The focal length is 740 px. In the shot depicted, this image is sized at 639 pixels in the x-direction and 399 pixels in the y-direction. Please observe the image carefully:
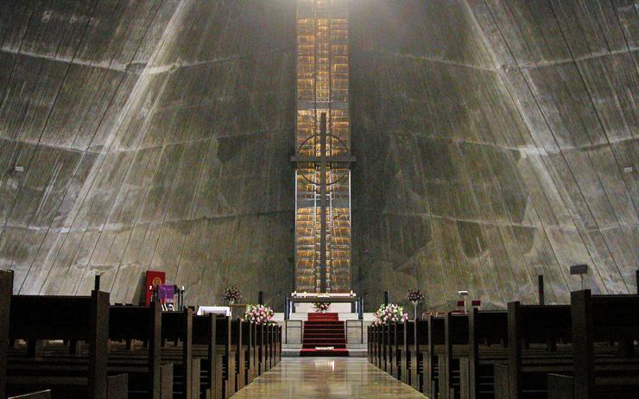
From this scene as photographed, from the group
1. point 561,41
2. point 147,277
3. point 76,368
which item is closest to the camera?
point 76,368

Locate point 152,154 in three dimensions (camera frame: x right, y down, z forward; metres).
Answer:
(-3.74, -1.01, 16.59)

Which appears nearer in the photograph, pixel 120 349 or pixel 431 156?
pixel 120 349

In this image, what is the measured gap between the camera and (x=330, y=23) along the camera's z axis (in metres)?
18.7

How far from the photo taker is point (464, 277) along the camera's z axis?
17.5 m

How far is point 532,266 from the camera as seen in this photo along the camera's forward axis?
53.9 ft

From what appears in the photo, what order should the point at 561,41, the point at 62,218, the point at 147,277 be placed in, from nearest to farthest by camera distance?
the point at 561,41
the point at 62,218
the point at 147,277

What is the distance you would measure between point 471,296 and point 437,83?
5.03 metres

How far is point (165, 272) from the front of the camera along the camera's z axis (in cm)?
1755

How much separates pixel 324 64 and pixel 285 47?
44.0 inches

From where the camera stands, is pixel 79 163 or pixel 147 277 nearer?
pixel 79 163

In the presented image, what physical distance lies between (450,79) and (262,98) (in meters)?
4.62

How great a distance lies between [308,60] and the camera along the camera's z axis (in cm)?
1869

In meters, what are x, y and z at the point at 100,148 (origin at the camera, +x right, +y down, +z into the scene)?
(-4.07, -0.94, 13.79)

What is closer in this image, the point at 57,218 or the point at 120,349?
the point at 120,349

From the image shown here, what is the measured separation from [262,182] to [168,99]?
3.50 m

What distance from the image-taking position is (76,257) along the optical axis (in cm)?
1540

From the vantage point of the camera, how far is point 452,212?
17.6 metres

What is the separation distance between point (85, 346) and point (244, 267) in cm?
1152

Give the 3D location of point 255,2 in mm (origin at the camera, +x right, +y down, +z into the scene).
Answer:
(-1500, -4601, 17297)

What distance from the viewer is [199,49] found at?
1627 centimetres

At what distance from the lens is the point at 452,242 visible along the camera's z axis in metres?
17.6

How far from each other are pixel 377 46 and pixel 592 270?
735cm
